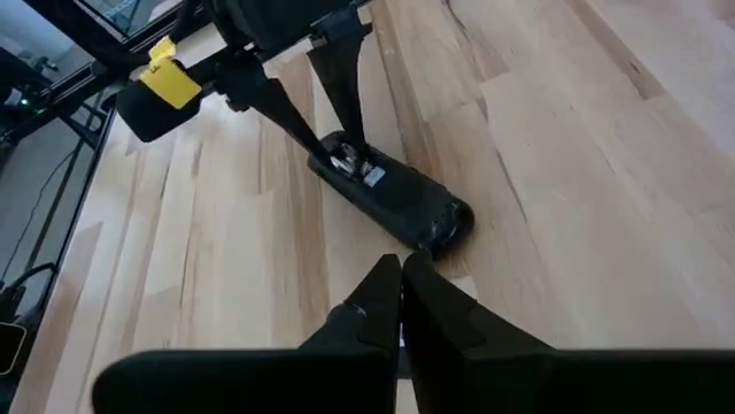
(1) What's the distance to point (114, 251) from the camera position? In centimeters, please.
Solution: 36.7
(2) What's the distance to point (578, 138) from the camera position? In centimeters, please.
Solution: 21.5
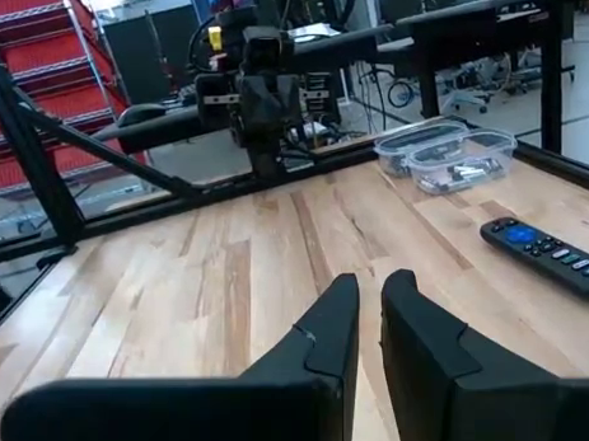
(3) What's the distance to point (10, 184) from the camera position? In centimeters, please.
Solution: 343.9
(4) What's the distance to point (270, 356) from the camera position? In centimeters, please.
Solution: 6.4
